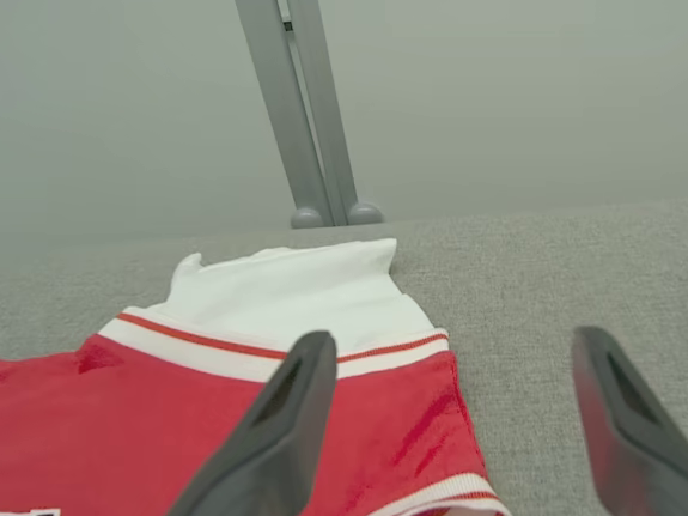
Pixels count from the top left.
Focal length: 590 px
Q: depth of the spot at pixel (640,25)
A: 53.1 cm
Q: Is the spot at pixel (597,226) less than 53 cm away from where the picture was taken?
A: yes
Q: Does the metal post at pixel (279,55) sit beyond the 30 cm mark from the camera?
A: yes
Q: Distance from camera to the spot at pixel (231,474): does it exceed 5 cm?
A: yes
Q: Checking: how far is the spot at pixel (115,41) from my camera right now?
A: 64.7 cm
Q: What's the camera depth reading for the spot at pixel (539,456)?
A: 19.6 cm
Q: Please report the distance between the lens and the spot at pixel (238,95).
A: 65.4 cm
